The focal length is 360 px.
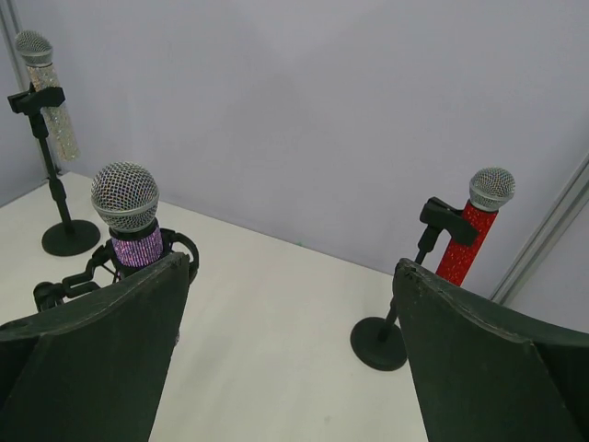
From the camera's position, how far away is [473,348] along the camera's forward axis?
0.08 metres

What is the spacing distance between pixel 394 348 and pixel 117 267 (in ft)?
1.66

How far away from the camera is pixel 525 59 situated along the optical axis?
1.818ft

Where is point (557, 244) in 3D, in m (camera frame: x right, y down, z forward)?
(0.475, 0.044, 0.648)

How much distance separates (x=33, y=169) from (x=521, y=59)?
1143mm

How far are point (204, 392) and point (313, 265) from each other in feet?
1.17

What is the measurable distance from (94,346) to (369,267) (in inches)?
32.08

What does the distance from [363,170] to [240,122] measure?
10.98 inches

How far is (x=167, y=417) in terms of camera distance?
51.8cm

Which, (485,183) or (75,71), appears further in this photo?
(75,71)

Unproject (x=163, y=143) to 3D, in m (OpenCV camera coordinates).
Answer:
(-0.317, -0.185, 0.858)

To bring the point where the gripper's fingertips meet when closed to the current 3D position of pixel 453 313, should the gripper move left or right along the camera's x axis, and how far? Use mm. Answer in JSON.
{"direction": "right", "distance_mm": 43}

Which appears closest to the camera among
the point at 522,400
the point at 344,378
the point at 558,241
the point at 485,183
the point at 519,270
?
the point at 522,400

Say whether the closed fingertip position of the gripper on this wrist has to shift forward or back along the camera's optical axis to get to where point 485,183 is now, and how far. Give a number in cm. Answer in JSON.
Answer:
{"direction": "forward", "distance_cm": 28.3}

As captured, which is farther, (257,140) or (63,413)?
(257,140)

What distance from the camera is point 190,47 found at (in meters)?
0.71

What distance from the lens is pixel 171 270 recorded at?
12.9 centimetres

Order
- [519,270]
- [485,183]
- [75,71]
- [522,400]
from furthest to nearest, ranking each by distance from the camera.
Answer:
[75,71], [519,270], [485,183], [522,400]

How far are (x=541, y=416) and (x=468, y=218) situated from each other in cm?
44.4

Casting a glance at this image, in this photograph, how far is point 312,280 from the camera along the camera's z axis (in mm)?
781

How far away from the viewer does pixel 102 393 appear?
8.4 centimetres

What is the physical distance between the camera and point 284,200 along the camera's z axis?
32.93 inches

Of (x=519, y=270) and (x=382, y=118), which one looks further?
(x=519, y=270)

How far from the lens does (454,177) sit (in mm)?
685

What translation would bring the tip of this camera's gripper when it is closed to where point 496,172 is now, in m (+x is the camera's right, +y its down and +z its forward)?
(0.245, -0.076, 0.282)

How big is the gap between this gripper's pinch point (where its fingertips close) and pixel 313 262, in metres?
0.68

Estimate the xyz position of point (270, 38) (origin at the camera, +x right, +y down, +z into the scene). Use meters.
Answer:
(-0.047, -0.334, 0.656)
